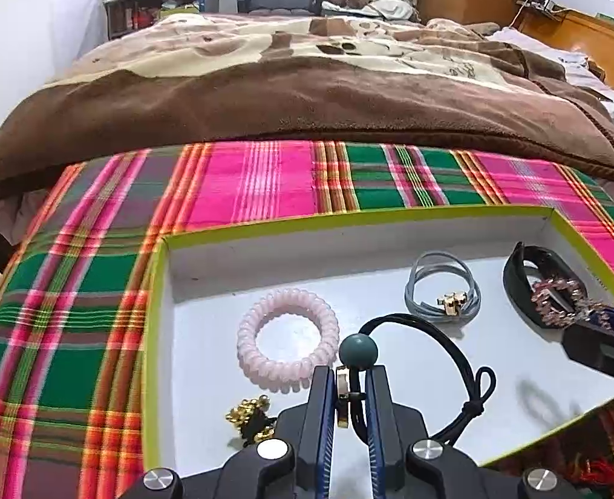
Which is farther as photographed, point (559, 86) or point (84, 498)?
point (559, 86)

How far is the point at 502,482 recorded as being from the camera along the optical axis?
6.2 cm

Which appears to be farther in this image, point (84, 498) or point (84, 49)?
point (84, 49)

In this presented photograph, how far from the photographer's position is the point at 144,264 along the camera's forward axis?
0.230m

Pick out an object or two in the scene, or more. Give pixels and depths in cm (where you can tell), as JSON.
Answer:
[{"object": "brown blanket", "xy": [296, 99], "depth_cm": 63.6}, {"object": "pink spiral hair tie", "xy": [288, 338]}, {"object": "teal bead", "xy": [358, 350], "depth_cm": 11.7}, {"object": "pink rhinestone hair clip", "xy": [559, 296], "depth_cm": 14.9}, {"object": "grey cord bracelet", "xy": [441, 290]}, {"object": "plaid cloth", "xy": [54, 341], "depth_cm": 18.0}]

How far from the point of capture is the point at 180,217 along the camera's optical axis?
268mm

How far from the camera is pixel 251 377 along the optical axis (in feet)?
0.557

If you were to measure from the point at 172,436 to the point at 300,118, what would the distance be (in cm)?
57.0

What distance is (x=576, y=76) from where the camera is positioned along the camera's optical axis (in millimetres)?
1103

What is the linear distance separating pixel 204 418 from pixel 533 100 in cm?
98.6

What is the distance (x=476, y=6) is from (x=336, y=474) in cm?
236.7

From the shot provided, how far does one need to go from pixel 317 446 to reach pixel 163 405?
0.096 metres

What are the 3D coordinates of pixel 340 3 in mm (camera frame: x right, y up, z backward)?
(179, 1731, -2185)

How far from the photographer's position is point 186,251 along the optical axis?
206 millimetres

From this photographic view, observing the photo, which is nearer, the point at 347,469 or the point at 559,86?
the point at 347,469

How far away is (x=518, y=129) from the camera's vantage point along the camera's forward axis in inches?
25.65

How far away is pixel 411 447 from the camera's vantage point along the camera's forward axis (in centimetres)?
7.2

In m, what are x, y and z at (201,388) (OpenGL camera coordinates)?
(-0.052, -0.065, -0.166)
